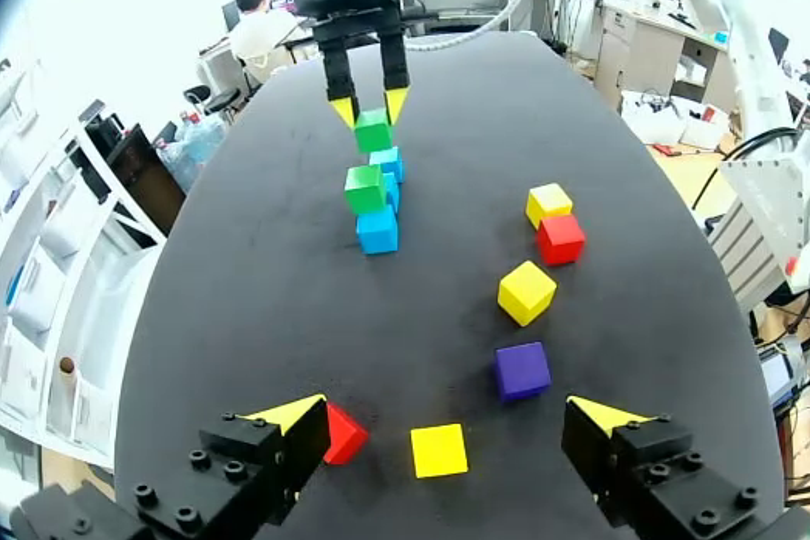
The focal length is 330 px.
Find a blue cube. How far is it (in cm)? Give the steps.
Location: (376, 228)
Edge pixels: (372, 212), (383, 252)
Apparent size = sqrt((383 - 372)^2 + (252 - 212)^2) = 41 px
True size ≈ 3.6 cm
Depth = focal length * true size / apparent size = 330 * 3.6 / 41 = 29.0 cm
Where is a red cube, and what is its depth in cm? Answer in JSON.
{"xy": [561, 235], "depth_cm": 24.7}
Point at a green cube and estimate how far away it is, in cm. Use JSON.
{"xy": [365, 183], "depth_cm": 25.2}
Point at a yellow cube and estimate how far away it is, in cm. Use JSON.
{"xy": [527, 290], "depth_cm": 22.3}
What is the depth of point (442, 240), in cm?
29.1
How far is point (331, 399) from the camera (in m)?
0.220
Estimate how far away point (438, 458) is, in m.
0.169
